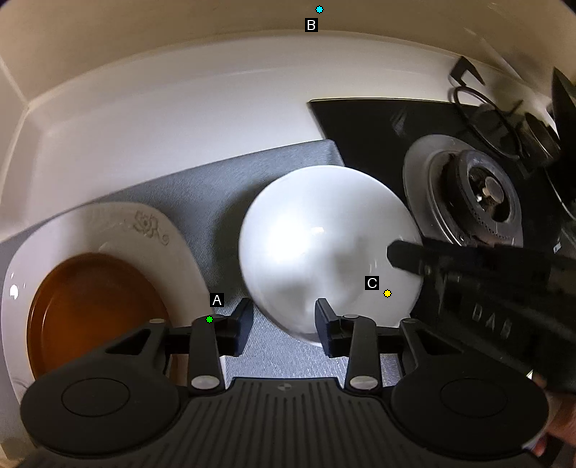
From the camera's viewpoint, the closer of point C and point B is point C.
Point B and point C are 33.0cm apart.
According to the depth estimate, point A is 10.0cm from the camera.
